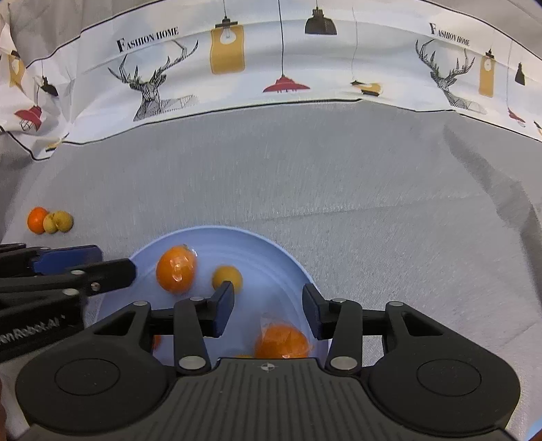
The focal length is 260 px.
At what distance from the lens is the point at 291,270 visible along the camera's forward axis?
0.21 m

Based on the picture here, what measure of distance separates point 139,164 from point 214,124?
0.12 metres

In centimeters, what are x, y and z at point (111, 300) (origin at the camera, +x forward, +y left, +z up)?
(19.4, 14.5, -7.2)

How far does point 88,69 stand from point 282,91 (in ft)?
1.35

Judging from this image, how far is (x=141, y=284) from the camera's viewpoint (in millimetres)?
215

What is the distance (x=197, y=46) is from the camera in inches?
15.24

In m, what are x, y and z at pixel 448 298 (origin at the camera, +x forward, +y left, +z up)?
(0.199, -0.174, -0.075)

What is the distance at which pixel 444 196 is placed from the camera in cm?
26.9

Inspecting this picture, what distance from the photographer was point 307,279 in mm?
197

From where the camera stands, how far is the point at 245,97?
1.298 feet

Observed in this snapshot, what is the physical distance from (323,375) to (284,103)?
1.292ft

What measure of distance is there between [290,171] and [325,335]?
0.23 meters

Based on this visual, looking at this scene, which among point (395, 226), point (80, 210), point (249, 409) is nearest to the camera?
point (249, 409)

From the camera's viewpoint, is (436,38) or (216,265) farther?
(436,38)

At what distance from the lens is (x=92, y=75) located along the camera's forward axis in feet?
1.24

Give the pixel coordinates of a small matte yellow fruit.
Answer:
[225, 276]

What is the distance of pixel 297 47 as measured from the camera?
0.39 metres
